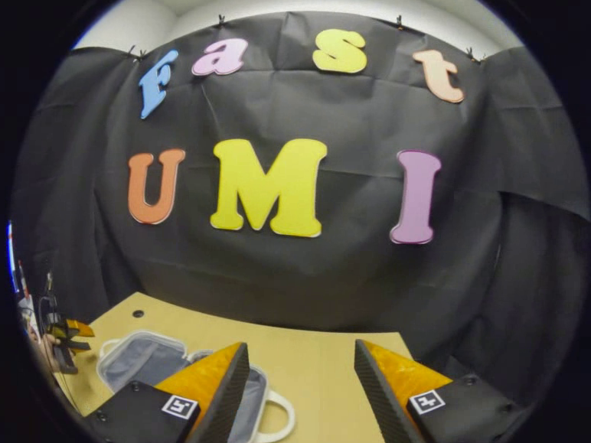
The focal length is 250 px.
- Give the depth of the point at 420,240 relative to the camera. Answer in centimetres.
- The point at 420,240 sits about 72.3cm away.
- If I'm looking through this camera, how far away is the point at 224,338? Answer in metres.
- About 0.705m from the camera.
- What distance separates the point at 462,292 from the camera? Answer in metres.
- The depth is 0.724m.
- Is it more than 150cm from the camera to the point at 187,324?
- No.
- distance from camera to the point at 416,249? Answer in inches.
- That's 29.1in.
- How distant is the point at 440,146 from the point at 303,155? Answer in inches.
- It comes to 17.5in.
